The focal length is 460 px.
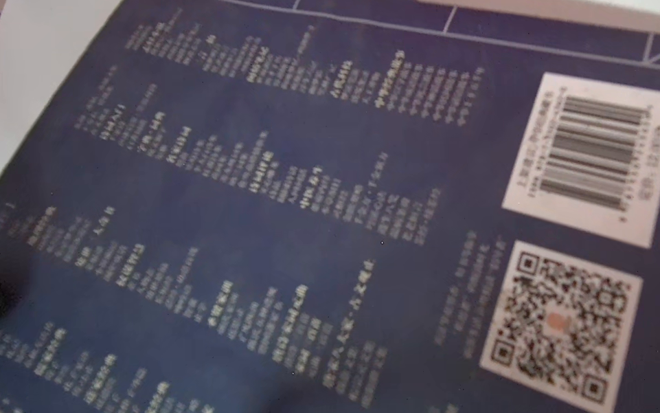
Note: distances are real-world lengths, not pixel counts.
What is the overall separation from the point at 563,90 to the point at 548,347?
56mm

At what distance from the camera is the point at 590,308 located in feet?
0.270

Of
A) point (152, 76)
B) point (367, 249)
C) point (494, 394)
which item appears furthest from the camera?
point (152, 76)

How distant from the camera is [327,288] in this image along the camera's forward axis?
0.109 m

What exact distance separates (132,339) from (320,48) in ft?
0.285

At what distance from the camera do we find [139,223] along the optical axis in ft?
0.461

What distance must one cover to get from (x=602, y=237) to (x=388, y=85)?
2.56 inches

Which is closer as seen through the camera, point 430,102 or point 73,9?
point 430,102

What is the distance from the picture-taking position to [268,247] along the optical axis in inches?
4.71

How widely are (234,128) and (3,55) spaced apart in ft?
1.017

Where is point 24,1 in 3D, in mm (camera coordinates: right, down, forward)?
(-200, -130, 360)

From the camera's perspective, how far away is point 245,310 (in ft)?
0.381

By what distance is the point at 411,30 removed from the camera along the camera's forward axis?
0.413 ft

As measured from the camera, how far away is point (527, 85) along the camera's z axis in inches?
4.13

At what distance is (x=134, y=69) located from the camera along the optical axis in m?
0.168

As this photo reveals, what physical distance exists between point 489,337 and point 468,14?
0.262 feet

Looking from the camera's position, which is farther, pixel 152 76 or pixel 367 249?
pixel 152 76

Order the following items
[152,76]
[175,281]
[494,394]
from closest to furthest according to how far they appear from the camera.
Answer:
[494,394] → [175,281] → [152,76]

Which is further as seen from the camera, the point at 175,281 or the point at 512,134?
the point at 175,281

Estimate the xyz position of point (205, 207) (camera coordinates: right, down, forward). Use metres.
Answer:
(-0.032, 0.000, 0.133)

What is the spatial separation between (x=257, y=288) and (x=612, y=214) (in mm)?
83

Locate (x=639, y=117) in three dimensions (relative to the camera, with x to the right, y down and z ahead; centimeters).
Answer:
(6.8, -1.9, 9.0)

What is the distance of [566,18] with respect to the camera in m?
0.120
